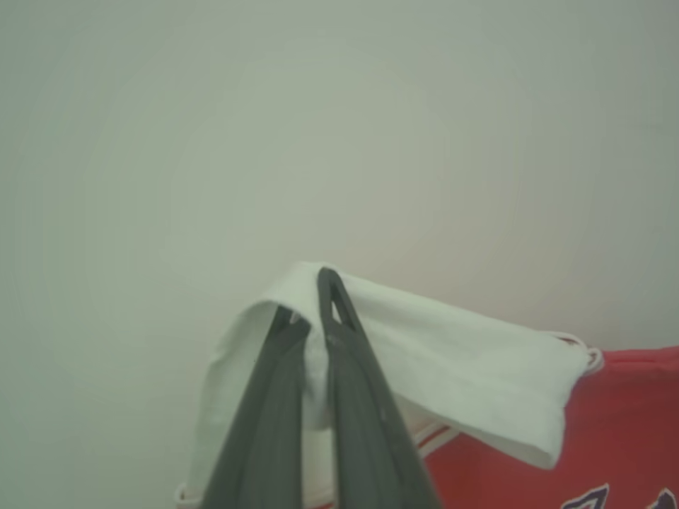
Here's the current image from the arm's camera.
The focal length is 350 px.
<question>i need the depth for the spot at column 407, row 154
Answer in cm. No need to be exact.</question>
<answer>~26 cm</answer>
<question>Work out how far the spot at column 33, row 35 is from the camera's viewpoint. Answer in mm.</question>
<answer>~195 mm</answer>
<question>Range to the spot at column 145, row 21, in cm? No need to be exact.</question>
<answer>~19 cm</answer>
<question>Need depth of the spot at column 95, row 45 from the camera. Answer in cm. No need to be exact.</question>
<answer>~20 cm</answer>
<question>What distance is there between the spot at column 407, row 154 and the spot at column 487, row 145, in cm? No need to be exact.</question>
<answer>~8 cm</answer>
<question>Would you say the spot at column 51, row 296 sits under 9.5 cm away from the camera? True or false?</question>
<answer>False</answer>
